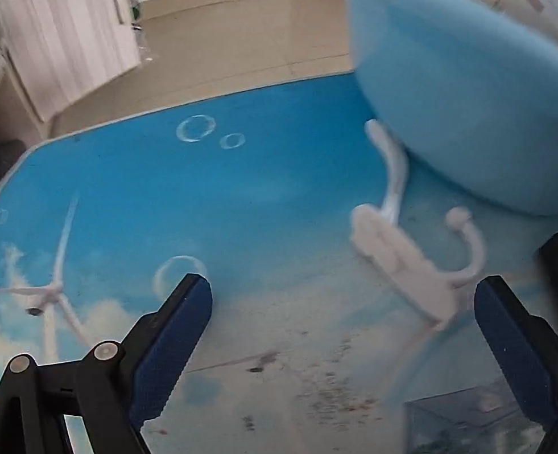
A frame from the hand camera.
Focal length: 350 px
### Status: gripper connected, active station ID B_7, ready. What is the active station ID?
The active station ID is B_7.

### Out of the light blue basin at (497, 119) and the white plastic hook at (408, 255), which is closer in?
The light blue basin

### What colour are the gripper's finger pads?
The finger pads are dark navy blue.

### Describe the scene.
A white double hook lies on a blue printed surface with ring patterns and a wind turbine picture. A light blue rounded container stands at the upper right, and two dark gripper fingers reach in from the bottom. A tiled floor is visible in the background.

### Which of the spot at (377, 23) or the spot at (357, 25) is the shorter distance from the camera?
The spot at (377, 23)

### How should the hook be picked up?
Grip its flat base across the narrow sides.

